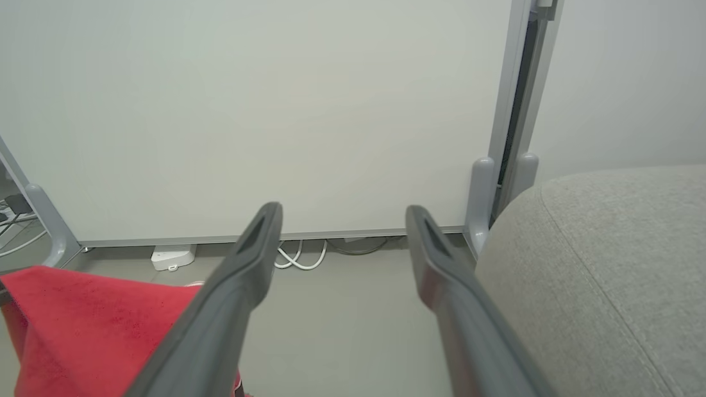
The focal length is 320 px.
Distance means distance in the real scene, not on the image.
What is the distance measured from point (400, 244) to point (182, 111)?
540 mm

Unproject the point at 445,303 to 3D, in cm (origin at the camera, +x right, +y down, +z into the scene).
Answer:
(2.2, 2.4, 7.4)

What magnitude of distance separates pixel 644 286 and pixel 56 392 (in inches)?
13.81

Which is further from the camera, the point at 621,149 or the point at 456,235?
the point at 456,235

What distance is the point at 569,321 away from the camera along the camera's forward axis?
0.744ft

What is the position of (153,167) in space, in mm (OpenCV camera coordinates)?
(-399, -61, 613)

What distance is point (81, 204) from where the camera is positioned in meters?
0.668

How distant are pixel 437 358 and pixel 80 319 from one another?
0.511m

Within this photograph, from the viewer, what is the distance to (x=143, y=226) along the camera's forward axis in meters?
0.697

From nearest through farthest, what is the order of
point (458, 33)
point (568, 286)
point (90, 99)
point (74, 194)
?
point (568, 286)
point (458, 33)
point (90, 99)
point (74, 194)

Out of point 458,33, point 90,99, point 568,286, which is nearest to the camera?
point 568,286

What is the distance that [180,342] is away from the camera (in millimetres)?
61

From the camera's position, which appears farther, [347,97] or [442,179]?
[442,179]

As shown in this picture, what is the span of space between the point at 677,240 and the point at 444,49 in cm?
38.7

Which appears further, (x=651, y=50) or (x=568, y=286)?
(x=651, y=50)

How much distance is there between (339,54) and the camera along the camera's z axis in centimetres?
49.5

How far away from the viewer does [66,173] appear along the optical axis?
2.049ft

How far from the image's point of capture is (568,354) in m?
0.217

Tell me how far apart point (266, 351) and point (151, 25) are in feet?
1.880

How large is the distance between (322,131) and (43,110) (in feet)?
1.722

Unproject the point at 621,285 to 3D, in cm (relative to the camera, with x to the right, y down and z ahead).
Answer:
(18.5, 6.0, 21.4)

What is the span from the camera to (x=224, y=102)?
1.770ft

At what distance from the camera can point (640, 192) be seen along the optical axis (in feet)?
0.911
